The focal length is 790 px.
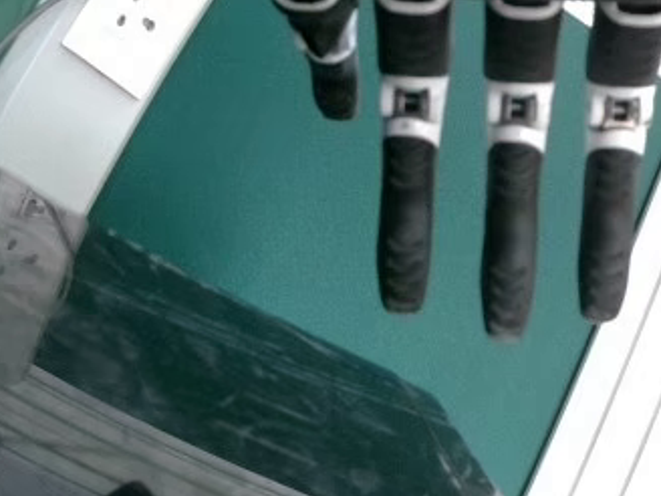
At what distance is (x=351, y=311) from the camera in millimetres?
576

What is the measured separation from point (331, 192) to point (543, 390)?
227 mm

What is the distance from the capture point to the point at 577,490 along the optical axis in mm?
581

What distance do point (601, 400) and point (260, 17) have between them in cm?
38.4

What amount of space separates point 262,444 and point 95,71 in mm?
397

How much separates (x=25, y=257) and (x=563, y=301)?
19.22 inches

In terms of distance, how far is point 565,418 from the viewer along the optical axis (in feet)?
1.927

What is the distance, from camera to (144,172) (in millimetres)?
539

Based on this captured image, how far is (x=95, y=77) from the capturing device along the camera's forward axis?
1.646 feet

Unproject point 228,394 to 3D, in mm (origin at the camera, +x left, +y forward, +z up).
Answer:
(23, 177, -33)

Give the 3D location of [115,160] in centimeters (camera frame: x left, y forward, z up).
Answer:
(14.7, 53.4, 5.8)

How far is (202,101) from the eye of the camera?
1.772 feet

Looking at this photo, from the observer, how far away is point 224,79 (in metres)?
0.541

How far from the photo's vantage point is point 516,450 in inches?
23.73

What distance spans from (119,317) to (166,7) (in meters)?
0.374

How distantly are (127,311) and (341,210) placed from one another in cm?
38.6

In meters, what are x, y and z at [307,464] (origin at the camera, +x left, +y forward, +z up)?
(0.006, 0.164, -0.045)

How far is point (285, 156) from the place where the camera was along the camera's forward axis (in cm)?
55.7
